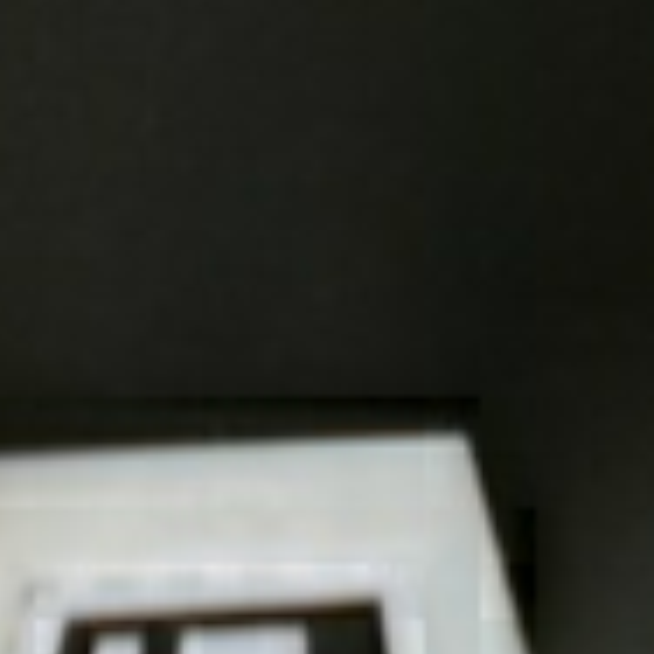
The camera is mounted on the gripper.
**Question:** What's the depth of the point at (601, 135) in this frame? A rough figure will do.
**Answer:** 90 millimeters.

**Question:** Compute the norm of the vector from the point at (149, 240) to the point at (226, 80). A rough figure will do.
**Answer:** 10 millimeters.

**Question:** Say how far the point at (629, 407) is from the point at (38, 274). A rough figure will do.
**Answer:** 50 millimeters.

